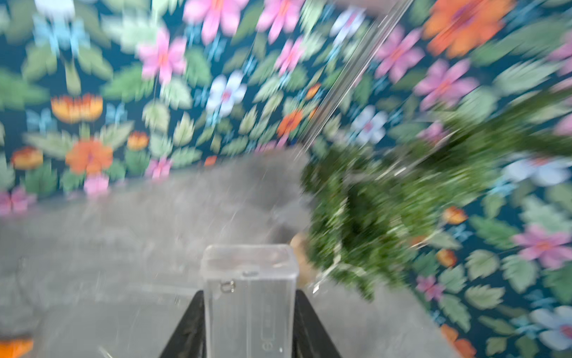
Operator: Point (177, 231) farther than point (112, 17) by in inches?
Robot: 7.7
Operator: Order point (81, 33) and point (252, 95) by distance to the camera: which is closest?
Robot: point (81, 33)
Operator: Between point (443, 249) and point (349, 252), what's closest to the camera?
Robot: point (349, 252)
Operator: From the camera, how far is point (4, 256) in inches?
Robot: 12.2
